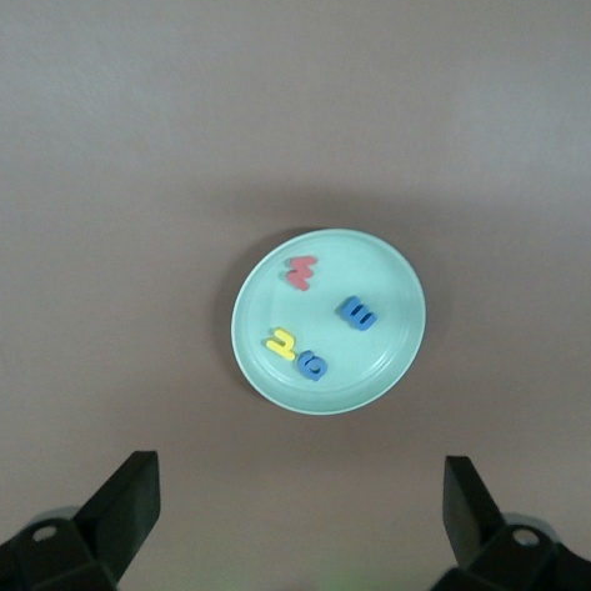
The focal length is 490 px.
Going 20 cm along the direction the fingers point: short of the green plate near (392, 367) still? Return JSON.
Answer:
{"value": true}
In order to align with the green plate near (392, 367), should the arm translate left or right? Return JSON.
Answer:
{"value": "right"}
